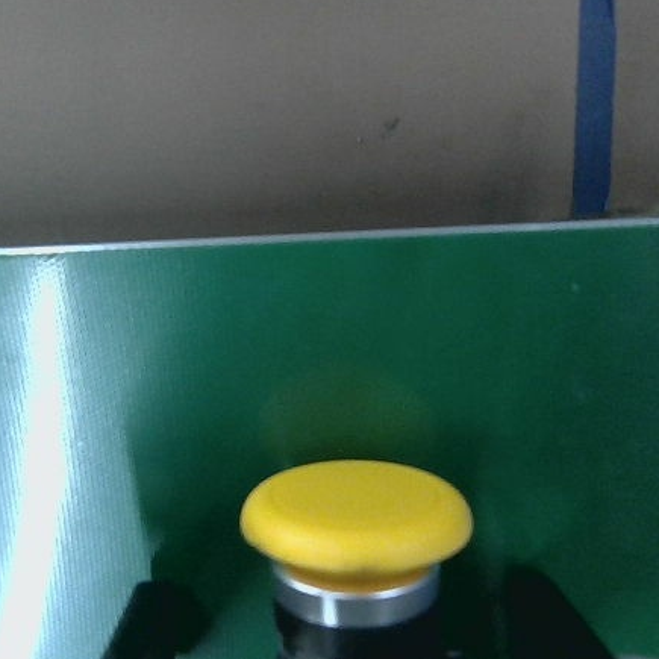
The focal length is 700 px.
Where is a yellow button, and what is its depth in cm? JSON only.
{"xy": [349, 524], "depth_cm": 11.1}
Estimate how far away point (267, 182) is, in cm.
20.2
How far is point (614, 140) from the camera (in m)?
0.196
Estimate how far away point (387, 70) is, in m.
0.197
